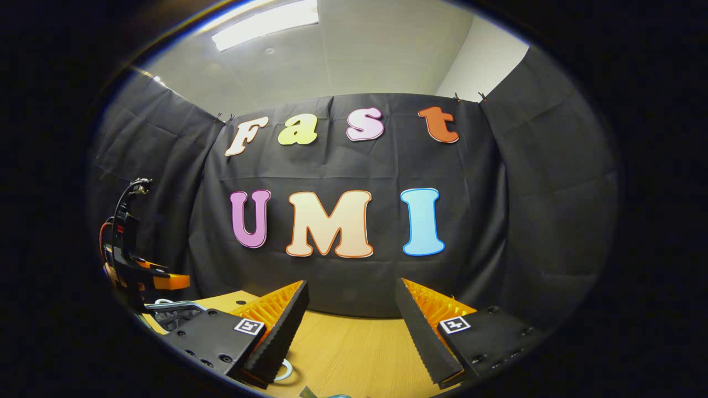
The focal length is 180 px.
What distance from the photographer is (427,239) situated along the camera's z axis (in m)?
0.664

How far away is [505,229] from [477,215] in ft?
0.617

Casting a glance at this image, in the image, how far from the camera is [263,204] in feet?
2.469

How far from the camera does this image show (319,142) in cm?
85.3

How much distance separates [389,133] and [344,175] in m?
0.340

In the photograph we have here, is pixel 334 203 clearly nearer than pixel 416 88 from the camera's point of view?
Yes

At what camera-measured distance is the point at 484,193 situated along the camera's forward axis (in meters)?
0.645

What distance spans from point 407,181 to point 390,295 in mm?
564

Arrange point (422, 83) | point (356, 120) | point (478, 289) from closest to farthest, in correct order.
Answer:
point (478, 289)
point (356, 120)
point (422, 83)

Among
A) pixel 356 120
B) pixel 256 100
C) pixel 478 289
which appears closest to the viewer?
pixel 478 289

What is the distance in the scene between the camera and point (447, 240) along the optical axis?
64.4 cm

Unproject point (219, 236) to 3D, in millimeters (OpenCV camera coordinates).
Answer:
(-776, 215, 796)

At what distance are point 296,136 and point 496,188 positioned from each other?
108.0cm

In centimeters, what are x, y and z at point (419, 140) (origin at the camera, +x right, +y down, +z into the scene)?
(32.3, -35.4, 77.6)

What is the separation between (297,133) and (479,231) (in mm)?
1069

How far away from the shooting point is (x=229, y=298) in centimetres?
63.0

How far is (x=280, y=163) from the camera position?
0.840 m

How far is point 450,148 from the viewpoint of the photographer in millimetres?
730

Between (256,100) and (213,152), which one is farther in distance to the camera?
(256,100)

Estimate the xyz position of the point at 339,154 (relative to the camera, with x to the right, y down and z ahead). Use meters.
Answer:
(-0.070, -0.276, 0.831)

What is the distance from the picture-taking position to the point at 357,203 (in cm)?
75.8

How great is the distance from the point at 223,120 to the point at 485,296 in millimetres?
2337

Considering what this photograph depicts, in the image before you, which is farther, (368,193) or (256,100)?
(256,100)
